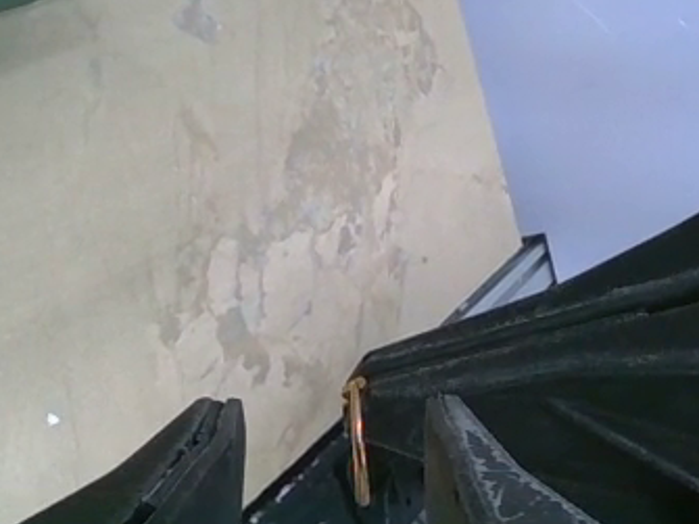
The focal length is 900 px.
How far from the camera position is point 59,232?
0.396m

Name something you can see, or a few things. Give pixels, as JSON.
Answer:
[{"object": "ring", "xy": [359, 441]}]

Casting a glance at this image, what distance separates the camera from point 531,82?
2.622ft

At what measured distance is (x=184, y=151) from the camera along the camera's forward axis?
469 mm

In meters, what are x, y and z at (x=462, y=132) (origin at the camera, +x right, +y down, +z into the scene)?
(0.095, -0.108, 0.749)

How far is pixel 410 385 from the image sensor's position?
0.163 metres

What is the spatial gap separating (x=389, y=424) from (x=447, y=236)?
21.49 inches

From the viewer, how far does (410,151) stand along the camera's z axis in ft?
2.197

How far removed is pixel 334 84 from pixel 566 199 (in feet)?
1.027

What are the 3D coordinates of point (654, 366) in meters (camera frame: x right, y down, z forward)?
(0.051, 0.018, 0.150)

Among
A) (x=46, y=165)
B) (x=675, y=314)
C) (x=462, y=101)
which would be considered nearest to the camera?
(x=675, y=314)

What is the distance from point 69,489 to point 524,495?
12.78 inches

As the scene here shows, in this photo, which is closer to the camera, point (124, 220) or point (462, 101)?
point (124, 220)

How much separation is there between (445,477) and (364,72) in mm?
543

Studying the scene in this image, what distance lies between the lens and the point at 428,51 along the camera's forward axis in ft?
2.358

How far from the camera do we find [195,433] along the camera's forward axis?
0.393 feet

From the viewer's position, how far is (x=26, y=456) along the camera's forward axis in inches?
14.47

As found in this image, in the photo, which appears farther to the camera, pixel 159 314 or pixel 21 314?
pixel 159 314
